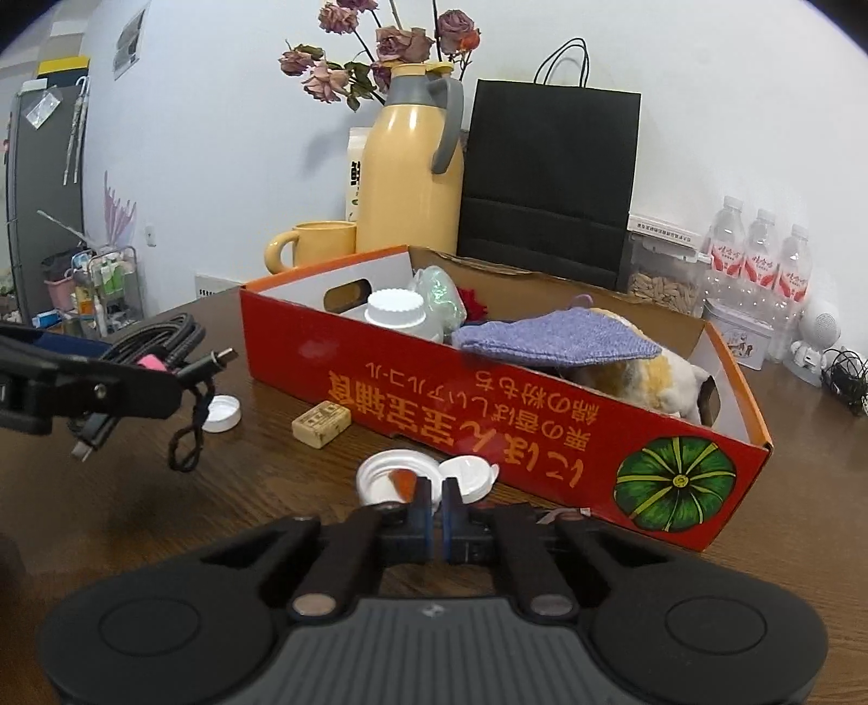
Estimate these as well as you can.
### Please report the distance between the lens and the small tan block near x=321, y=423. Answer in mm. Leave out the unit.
228

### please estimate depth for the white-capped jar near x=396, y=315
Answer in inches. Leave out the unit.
9.9

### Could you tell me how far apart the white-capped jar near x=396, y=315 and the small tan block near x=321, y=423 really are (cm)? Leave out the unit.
8.2

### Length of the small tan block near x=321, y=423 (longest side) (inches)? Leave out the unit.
1.4

